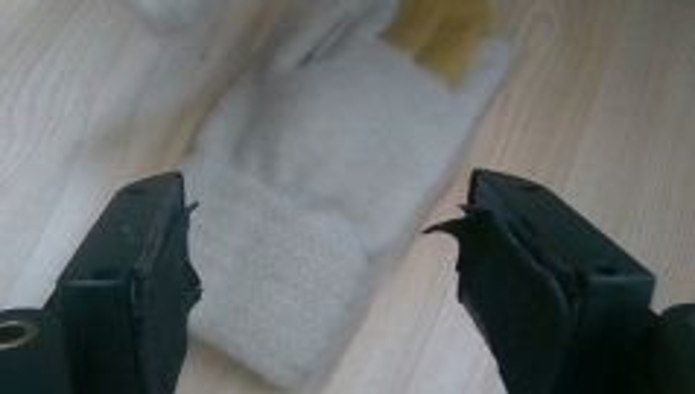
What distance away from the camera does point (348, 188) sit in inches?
9.40

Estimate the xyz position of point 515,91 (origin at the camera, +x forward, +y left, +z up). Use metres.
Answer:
(0.286, -0.072, 0.045)

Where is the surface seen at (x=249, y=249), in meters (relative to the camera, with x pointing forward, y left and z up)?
(0.216, 0.034, -0.018)

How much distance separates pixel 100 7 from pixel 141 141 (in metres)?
0.066

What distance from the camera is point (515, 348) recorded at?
9.3cm

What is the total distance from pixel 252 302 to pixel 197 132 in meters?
0.071

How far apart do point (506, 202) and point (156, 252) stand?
53 millimetres

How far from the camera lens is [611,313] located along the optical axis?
0.261 ft

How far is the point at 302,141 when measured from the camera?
243 millimetres

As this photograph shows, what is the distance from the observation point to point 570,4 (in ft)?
1.060

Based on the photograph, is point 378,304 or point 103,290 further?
point 378,304

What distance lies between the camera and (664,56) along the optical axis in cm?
32.1

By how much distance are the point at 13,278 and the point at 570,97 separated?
238 millimetres

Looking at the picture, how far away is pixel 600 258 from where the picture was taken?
8.3 cm

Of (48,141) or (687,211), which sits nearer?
(48,141)

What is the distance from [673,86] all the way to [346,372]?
21.4 cm

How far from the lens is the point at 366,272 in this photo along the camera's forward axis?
0.736 ft

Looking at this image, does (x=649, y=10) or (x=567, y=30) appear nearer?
(x=567, y=30)

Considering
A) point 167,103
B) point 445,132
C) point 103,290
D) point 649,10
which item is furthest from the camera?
point 649,10

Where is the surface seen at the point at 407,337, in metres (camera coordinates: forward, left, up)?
(0.218, -0.020, -0.048)

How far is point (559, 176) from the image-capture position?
10.58 inches

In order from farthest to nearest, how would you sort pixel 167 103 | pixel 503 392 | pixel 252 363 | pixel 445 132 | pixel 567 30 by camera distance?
pixel 567 30 > pixel 445 132 > pixel 167 103 > pixel 503 392 > pixel 252 363

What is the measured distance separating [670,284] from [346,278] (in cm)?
13.2
